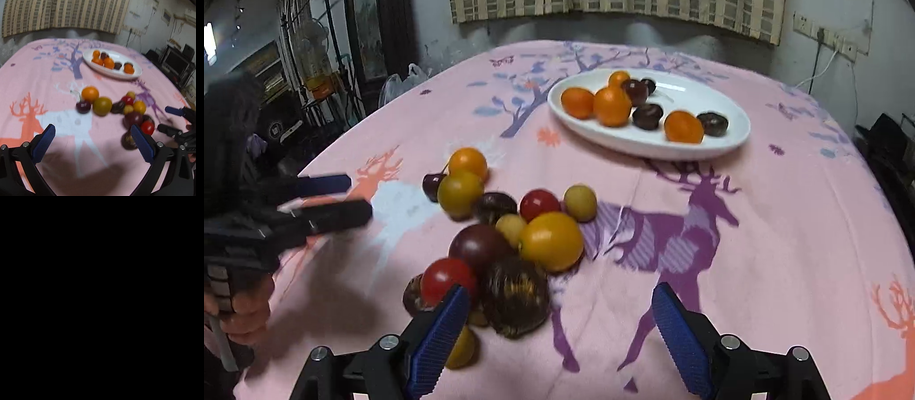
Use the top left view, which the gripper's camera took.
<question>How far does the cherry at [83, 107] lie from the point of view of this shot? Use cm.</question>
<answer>17.6 centimetres from the camera.</answer>
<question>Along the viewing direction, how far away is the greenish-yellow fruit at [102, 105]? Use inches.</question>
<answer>That's 7.0 inches.</answer>
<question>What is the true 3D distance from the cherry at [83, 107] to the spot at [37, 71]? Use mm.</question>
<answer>Approximately 200 millimetres.</answer>
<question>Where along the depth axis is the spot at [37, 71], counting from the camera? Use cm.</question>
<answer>Close to 23.9 centimetres.</answer>
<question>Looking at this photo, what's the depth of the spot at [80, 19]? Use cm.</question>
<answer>Somewhere near 68.6 centimetres.</answer>
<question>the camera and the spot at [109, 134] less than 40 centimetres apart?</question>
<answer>yes</answer>
